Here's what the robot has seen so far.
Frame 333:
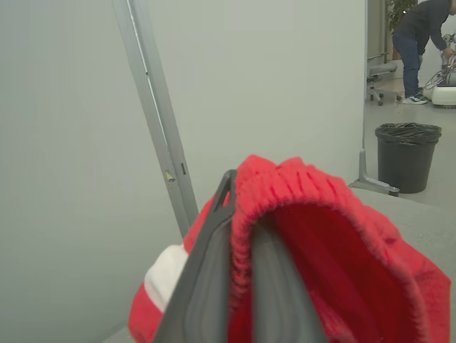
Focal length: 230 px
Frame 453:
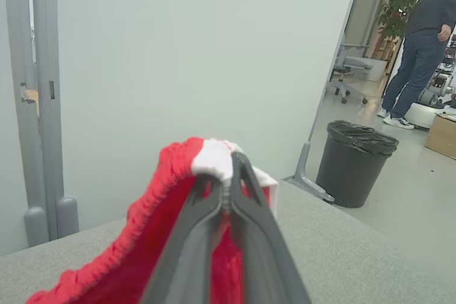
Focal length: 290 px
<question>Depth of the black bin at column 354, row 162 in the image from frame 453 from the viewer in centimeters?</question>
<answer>118.1</answer>
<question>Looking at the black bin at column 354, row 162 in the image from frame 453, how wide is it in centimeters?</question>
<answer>24.2</answer>
